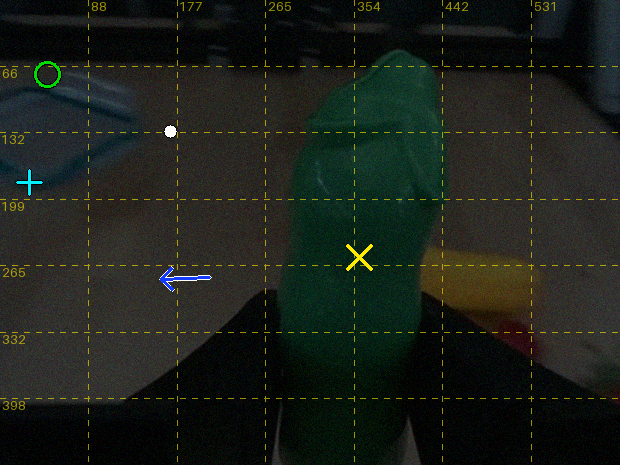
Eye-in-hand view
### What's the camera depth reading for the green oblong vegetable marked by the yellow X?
The camera is 0.077 metres from the green oblong vegetable marked by the yellow X.

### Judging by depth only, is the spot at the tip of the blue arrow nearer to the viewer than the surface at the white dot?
yes

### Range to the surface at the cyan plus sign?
The depth is 0.367 metres.

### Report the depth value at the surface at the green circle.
Roughly 0.541 metres from the viewpoint.

